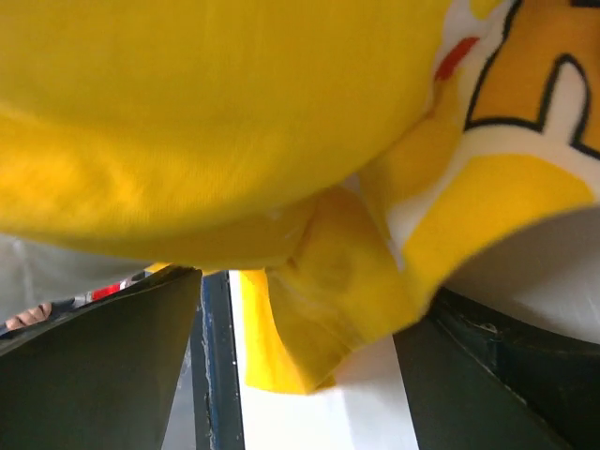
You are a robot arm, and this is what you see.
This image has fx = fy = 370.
the spot at pixel <202, 146> range from camera	3 in
distance from the spot at pixel <202, 146> to the spot at pixel <81, 156>	1 in
depth of the spot at pixel <211, 197>	3 in
camera range to the spot at pixel <257, 144>	3 in
